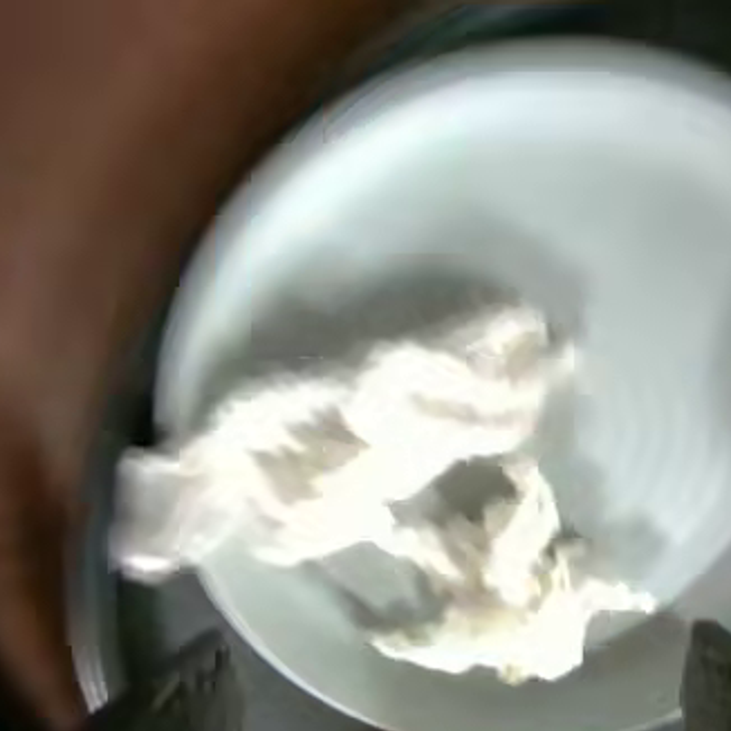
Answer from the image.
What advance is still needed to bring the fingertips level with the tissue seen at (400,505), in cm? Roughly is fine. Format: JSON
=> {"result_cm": 11}
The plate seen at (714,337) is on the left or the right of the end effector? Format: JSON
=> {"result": "right"}
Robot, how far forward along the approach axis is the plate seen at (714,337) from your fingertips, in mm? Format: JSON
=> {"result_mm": 124}
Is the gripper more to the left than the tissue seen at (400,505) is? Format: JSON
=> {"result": false}
